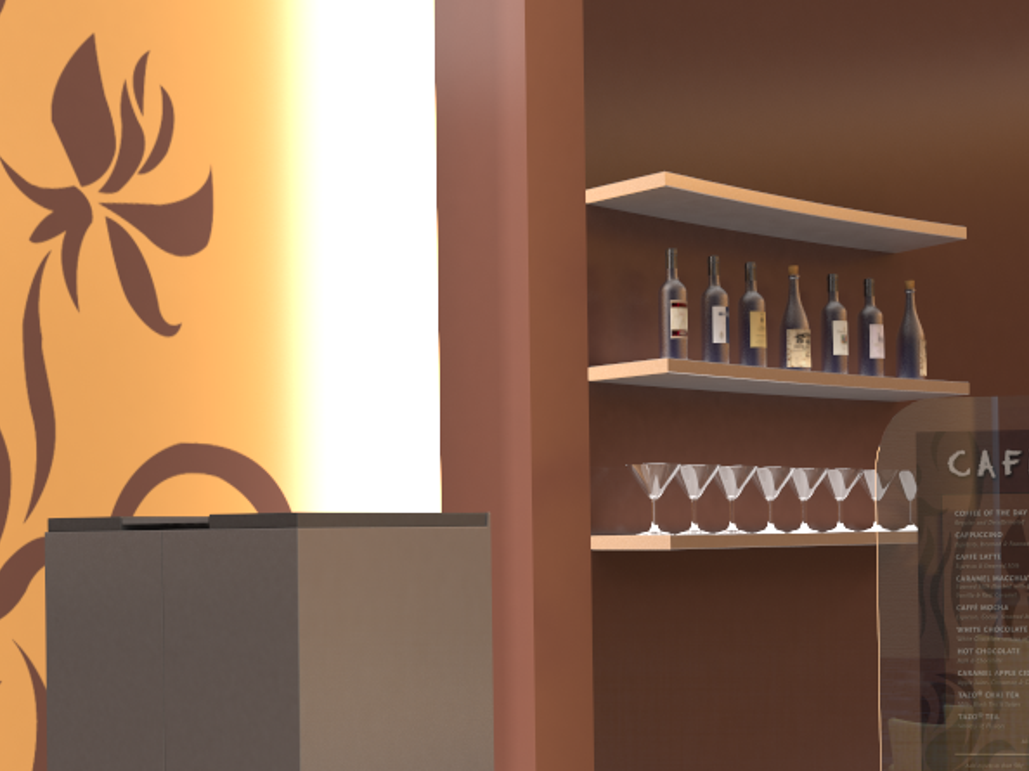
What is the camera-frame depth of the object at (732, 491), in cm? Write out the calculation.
Opposite edges: (735, 465), (735, 533)
Real size across the view ≈ 17.9 cm
Size in pixels = 533 − 465 = 68 px
Focal length ≈ 1540 px
Depth = focal length × real size / size in pixels = 1540 × 17.9 / 68 = 405.4 cm
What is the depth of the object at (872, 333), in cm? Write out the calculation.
Opposite edges: (870, 277), (869, 376)
Real size across the view ≈ 28.1 cm
Size in pixels = √((870 − 869)² + (376 − 277)²) = 99 px
Depth = focal length × real size / size in pixels = 1540 × 28.1 / 99 = 437.1 cm
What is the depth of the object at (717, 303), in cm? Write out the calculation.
Opposite edges: (716, 256), (715, 362)
Real size across the view ≈ 27.4 cm
Size in pixels = √((716 − 715)² + (362 − 256)²) = 106 px
Depth = focal length × real size / size in pixels = 1540 × 27.4 / 106 = 398.1 cm
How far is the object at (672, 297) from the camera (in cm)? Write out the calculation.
Opposite edges: (674, 248), (674, 358)
Real size across the view ≈ 27.6 cm
Size in pixels = 358 − 248 = 110 px
Depth = focal length × real size / size in pixels = 1540 × 27.6 / 110 = 386.4 cm
